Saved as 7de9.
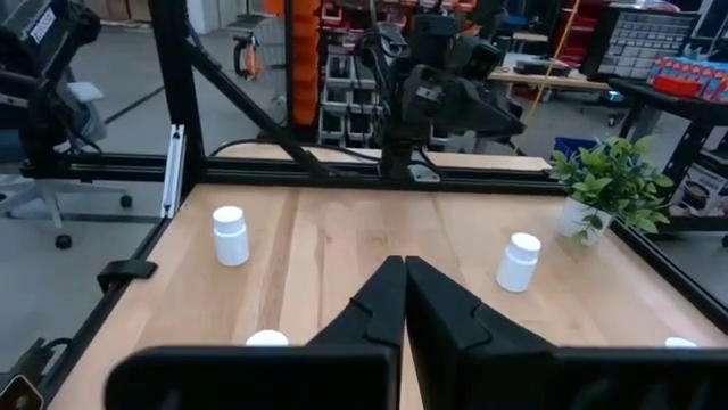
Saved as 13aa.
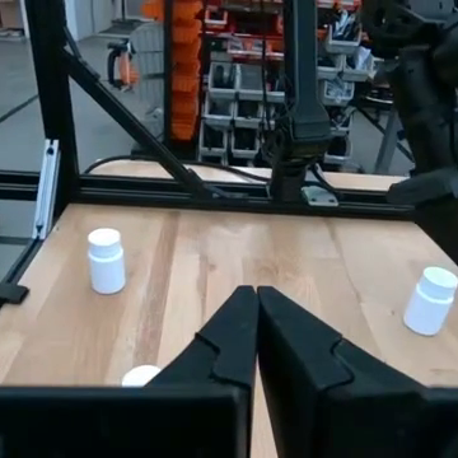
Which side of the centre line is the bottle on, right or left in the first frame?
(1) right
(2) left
2
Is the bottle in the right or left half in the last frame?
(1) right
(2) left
2
